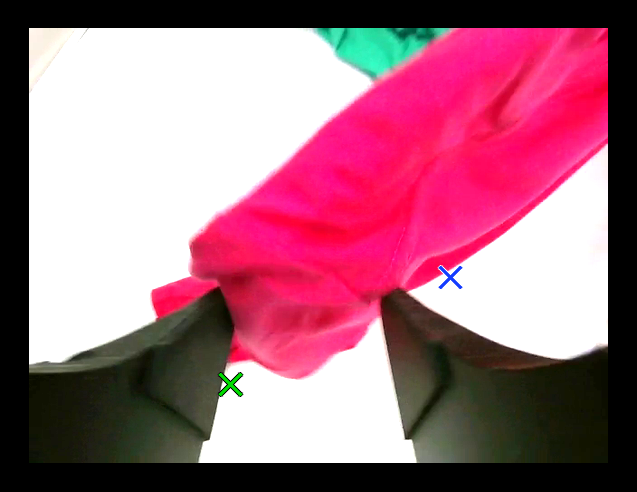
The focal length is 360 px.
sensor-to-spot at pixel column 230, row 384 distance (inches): 14
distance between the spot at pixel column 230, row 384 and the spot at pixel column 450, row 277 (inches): 10
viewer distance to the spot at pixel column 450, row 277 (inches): 15
